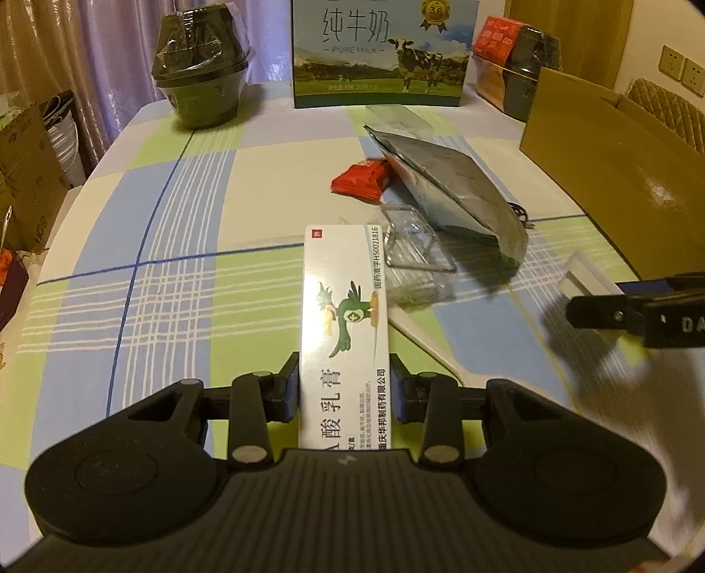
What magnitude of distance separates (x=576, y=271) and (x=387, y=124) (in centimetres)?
30.6

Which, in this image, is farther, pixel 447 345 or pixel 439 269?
pixel 439 269

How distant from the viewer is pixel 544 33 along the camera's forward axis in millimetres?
345

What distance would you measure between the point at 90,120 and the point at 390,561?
1585 mm

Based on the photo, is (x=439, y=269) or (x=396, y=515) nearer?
(x=396, y=515)

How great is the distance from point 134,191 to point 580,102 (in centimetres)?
50.0

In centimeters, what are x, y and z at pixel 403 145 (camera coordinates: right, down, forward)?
(4.8, -11.7, 26.3)

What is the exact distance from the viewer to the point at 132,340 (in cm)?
18.6

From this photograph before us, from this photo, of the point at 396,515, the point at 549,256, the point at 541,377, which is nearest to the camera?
the point at 396,515

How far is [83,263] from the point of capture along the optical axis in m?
0.226

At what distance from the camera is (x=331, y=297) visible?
0.468ft

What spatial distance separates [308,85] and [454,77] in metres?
0.230

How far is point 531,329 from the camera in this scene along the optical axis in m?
0.204

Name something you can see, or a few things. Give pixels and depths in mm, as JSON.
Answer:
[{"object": "ointment box", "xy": [343, 326], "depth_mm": 138}]

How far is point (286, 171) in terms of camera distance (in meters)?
0.315

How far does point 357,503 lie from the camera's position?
48 millimetres

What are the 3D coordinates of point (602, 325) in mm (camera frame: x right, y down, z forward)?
(135, 23, 135)

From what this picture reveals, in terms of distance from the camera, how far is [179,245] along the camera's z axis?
0.244 metres
